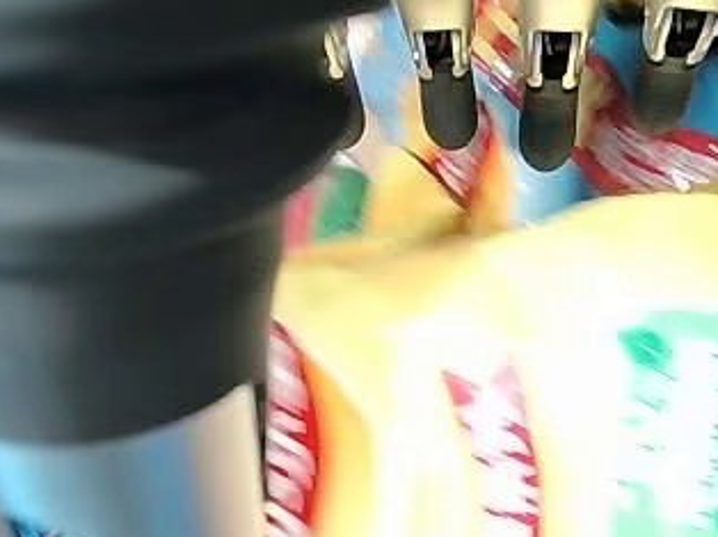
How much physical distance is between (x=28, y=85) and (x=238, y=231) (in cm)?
1.9

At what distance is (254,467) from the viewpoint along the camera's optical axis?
79 millimetres

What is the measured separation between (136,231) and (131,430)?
0.066ft

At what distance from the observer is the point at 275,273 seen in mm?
72

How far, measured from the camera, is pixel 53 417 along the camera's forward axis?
6.4 cm

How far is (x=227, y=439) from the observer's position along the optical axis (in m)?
0.07

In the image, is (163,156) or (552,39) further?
(552,39)

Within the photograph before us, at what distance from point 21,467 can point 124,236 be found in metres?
0.03

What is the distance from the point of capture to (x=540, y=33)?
0.453 ft

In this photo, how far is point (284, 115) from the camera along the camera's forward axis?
60 millimetres

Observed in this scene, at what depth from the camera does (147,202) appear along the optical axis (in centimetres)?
5.6

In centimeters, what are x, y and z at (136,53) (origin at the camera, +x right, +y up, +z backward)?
(-1.4, 1.4, -5.0)

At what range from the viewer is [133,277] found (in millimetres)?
59

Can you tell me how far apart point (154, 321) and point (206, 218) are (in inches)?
0.42

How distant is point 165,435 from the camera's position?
68 mm

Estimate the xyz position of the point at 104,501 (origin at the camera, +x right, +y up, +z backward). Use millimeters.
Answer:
(-24, -22, -69)

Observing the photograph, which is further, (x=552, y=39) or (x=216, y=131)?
(x=552, y=39)

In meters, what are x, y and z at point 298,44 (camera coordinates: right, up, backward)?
(-0.005, 0.018, -0.059)

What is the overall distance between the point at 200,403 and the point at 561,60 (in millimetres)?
108

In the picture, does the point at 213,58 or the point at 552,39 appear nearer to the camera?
the point at 213,58
